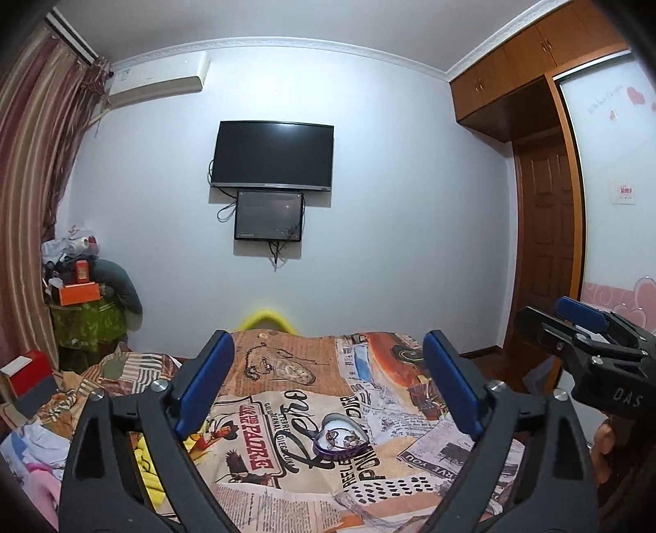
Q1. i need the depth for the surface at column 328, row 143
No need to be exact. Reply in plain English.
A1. The surface at column 328, row 143 is at a depth of 1.4 metres.

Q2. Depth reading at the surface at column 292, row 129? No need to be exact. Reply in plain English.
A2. Measured from the camera, the surface at column 292, row 129 is 1.4 metres away.

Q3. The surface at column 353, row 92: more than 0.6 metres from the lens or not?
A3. Yep.

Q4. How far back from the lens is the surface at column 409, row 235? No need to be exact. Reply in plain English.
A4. The depth of the surface at column 409, row 235 is 1.7 metres.

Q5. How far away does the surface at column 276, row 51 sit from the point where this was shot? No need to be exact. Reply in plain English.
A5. The z-distance from the camera to the surface at column 276, row 51 is 1.4 metres.

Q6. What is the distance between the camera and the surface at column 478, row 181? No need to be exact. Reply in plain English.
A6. Measured from the camera, the surface at column 478, row 181 is 1.8 metres away.

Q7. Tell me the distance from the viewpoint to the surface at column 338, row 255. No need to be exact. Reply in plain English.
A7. Relative to the camera, the surface at column 338, row 255 sits at a depth of 1.6 metres.

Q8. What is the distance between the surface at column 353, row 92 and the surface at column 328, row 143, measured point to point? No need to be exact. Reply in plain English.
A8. The surface at column 328, row 143 lies at a distance from the surface at column 353, row 92 of about 0.5 metres.

